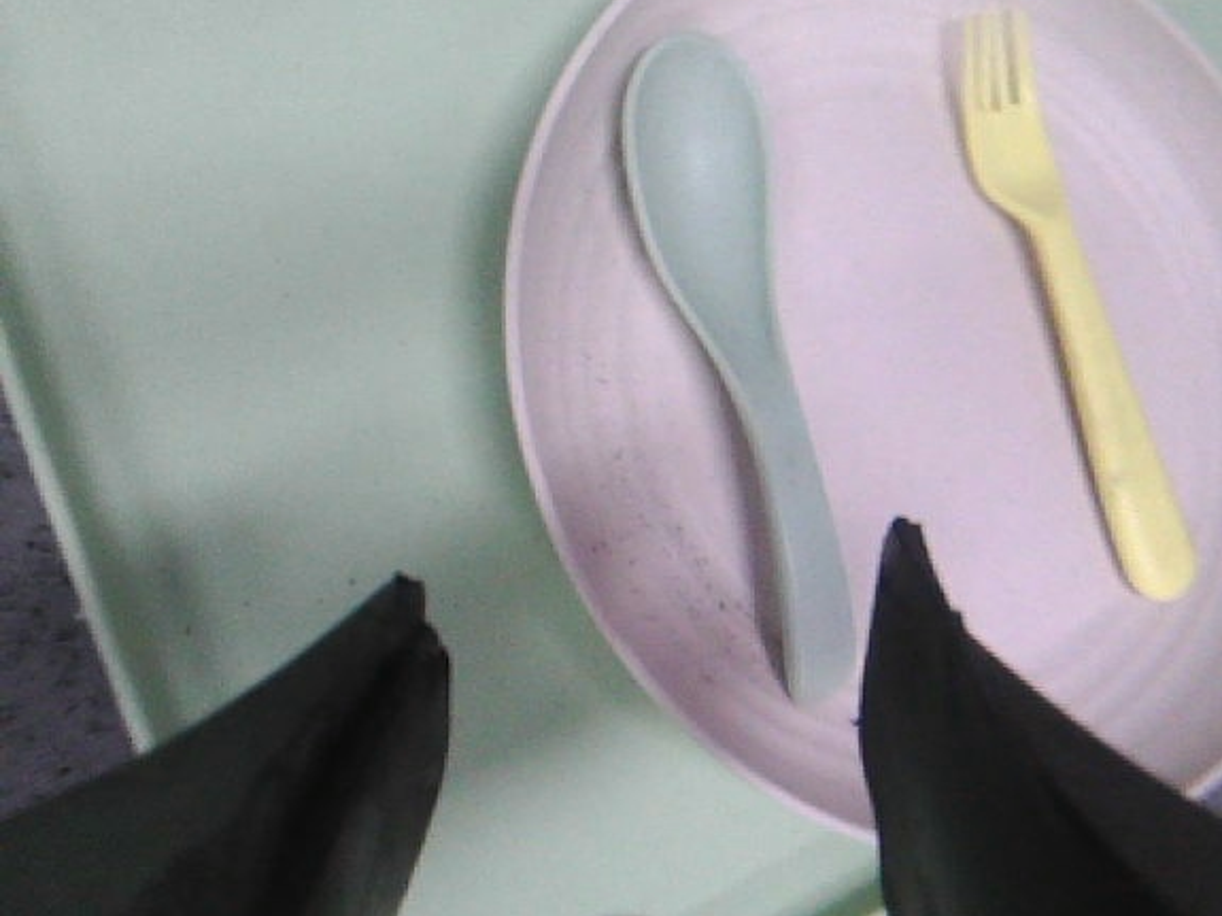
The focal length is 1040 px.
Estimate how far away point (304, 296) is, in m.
0.201
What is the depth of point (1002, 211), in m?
0.269
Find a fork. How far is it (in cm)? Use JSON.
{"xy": [1012, 162], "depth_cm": 26.7}
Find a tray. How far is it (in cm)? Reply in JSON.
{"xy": [258, 173], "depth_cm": 20.1}
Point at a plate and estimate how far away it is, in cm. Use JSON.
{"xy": [927, 375], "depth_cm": 25.1}
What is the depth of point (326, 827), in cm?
8.6
